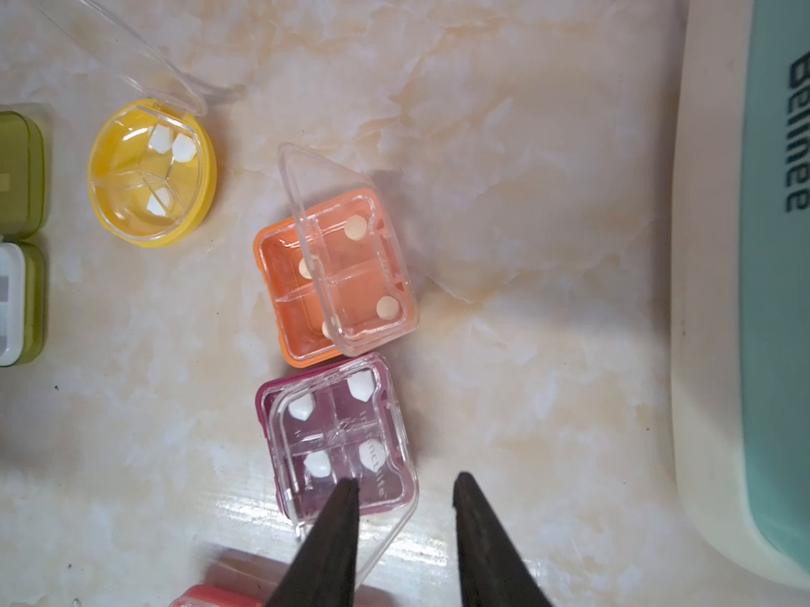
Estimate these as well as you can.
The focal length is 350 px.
If this photo were printed on thin paper, held up to a light and viewed from the back, on which side would the yellow round pillbox located at column 152, row 172 be: left or right?
right
Filling the blank in 'the maroon pillbox located at column 336, row 435 is to the ___ of the toaster', which word makes it true, left or right?
left
If I tell someone to run a cable straight from the camera to one object, which needs more cable, the toaster or the yellow round pillbox located at column 152, row 172?
the yellow round pillbox
When the toaster and the yellow round pillbox located at column 152, row 172 are slid together sideways, which edge of the yellow round pillbox located at column 152, row 172 makes contact, right or left?
right
Sweeping your gaze up the frame from its lower edge, which would you notice first, the toaster or the yellow round pillbox located at column 152, row 172?
the toaster
If the picture were flipped upside down, would the orange square pillbox located at column 336, row 280 be above the yellow round pillbox located at column 152, row 172?
yes
